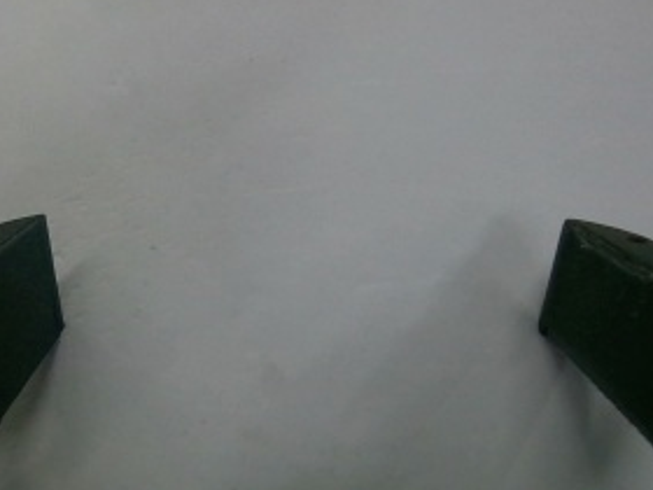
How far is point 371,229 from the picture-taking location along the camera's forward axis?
108mm

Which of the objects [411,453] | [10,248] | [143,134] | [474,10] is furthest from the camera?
[474,10]

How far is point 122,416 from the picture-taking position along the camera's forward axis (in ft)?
0.282

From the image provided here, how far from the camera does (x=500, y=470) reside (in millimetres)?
91

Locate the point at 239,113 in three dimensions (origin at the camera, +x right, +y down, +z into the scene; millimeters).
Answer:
(-21, -31, 117)

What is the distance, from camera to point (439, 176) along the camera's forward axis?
11.6cm

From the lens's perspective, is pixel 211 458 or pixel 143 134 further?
pixel 143 134

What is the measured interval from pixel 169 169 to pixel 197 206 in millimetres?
11

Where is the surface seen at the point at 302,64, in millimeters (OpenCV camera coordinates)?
(-6, -44, 125)

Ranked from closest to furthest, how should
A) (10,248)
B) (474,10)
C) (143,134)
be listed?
(10,248) < (143,134) < (474,10)

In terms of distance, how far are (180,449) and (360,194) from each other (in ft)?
0.204

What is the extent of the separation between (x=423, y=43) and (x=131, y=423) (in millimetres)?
112

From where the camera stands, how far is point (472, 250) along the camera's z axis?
109 millimetres

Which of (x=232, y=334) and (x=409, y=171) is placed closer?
(x=232, y=334)

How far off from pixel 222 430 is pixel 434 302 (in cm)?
4.7

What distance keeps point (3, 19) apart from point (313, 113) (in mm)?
83

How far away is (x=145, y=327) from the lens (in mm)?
93

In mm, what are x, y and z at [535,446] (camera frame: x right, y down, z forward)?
(36, 36, 94)

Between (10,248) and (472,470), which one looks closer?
(10,248)

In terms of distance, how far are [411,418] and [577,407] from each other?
0.031 m

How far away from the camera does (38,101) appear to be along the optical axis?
4.38 inches

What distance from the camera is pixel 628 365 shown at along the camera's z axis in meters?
0.075

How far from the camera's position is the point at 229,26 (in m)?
0.127
